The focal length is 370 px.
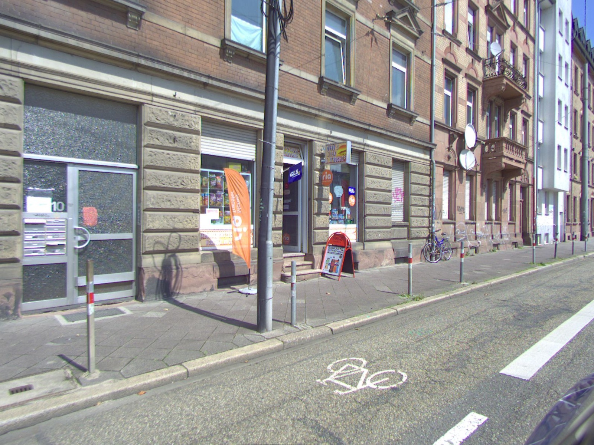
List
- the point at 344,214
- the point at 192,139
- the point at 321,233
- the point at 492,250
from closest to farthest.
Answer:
the point at 192,139
the point at 321,233
the point at 344,214
the point at 492,250

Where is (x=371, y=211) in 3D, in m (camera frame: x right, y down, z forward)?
(2.16, -0.30, 10.89)

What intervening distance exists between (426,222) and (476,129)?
6.13 metres

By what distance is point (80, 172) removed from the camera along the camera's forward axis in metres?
5.70

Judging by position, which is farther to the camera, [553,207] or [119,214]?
[553,207]

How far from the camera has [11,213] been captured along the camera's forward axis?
4.92 meters

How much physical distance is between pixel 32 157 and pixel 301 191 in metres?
5.86

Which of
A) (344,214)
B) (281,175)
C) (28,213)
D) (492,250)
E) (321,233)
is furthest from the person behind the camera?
(492,250)

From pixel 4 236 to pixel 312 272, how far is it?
237 inches

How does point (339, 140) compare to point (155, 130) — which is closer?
point (155, 130)

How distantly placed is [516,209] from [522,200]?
808mm

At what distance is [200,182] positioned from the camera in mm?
7020

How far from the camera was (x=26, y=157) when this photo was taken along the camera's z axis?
212 inches

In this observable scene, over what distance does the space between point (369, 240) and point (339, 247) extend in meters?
2.05

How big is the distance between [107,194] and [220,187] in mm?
2368

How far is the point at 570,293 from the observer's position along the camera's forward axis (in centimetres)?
835

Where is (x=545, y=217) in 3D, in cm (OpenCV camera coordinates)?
(1524, -31, 2366)

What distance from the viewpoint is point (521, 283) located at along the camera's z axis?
31.1 ft

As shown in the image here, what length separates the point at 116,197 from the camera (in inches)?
241

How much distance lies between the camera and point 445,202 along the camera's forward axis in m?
14.8

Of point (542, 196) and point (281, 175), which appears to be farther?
point (542, 196)

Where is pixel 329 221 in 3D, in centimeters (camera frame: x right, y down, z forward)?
(82, -4, 959)

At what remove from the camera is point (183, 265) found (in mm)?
6722
